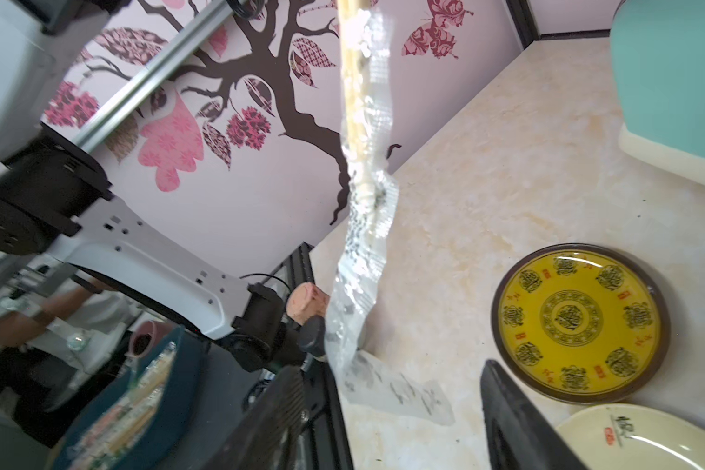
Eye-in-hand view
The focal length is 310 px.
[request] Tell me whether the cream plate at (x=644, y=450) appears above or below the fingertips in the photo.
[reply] The cream plate at (x=644, y=450) appears below the fingertips in the photo.
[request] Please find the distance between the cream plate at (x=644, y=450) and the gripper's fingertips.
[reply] The fingertips are 25.3 cm from the cream plate at (x=644, y=450).
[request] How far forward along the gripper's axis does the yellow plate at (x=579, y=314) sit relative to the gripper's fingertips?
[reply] 16.9 cm in the pointing direction.
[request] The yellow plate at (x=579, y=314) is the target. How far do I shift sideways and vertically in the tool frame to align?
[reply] To line the gripper up with the yellow plate at (x=579, y=314) in its own frame, it should move 18.5 cm right and 14.1 cm down.
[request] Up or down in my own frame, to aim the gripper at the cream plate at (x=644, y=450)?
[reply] In the gripper's own frame, pointing straight at the cream plate at (x=644, y=450) requires the gripper to move down.
